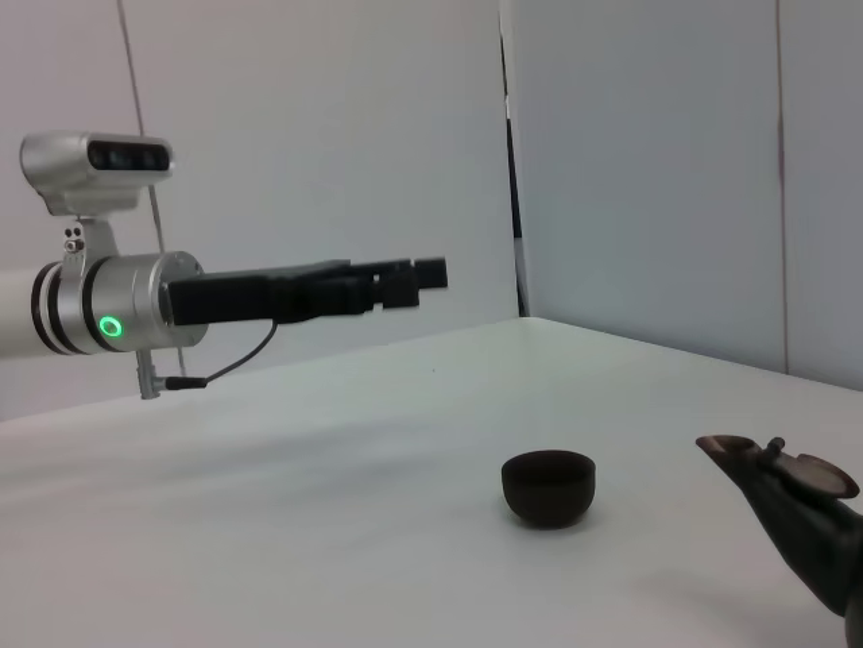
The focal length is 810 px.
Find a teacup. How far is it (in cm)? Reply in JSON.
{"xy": [549, 488], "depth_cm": 42.7}
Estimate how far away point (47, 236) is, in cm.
74.1
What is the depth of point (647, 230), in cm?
77.7
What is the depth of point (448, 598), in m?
0.384
